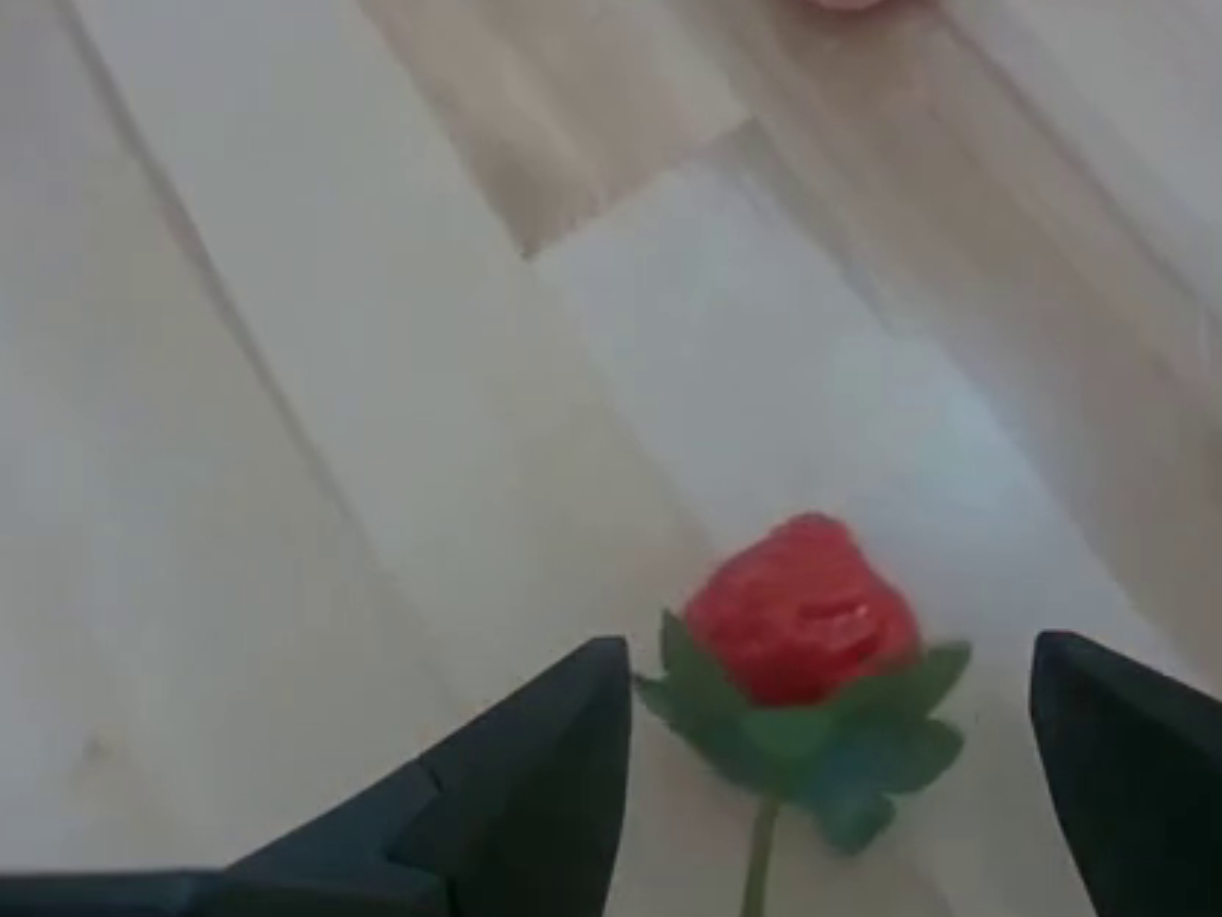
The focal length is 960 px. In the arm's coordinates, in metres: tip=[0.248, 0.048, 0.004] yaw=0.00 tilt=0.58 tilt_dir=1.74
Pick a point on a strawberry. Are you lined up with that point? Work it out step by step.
Strawberry: pixel (800, 609)
Spot straight below the gripper: (839, 669)
Error right in the image: about -0.005 m
Error up in the image: about 0.007 m
Image right, in the arm's axes = (cos(yaw), sin(yaw)) = (cos(0.00), sin(0.00)) = (1.000, 0.000)
Image up, in the arm's axes = (-sin(yaw), cos(yaw)) = (0.000, 1.000)
Move = error right * image right + error up * image up = -0.005 * (1.000, 0.000) + 0.007 * (0.000, 1.000) = (-0.005, 0.007) m
Goal = tip + move = (0.248, 0.048) + (-0.005, 0.007) = (0.243, 0.055) m
Length of the move = sqrt((-0.005)^2 + 0.007^2) = 0.009 m
Lined up (within 0.02 m)? 0.009 < 0.02, so yes
